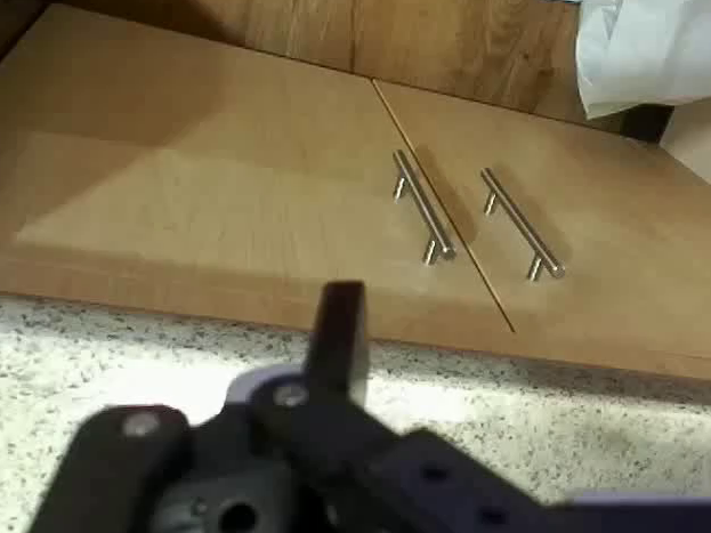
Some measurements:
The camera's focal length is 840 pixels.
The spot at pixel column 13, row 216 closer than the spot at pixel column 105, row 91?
yep
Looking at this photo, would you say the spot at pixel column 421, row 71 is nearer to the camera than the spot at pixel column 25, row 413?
nope
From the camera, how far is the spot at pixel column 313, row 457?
Somewhere near 4.1 inches.
